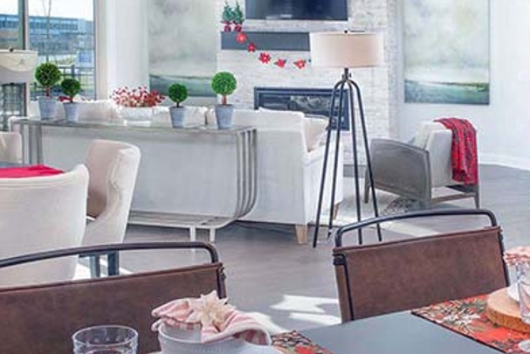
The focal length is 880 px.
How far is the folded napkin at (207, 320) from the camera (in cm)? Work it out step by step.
Opposite edges: (152, 326), (277, 328)
Real size ≈ 18.9 cm
Apparent size = sqrt((277 - 152)^2 + (328 - 326)^2) = 125 px
Depth = focal length * real size / apparent size = 880 * 18.9 / 125 = 133.1 cm
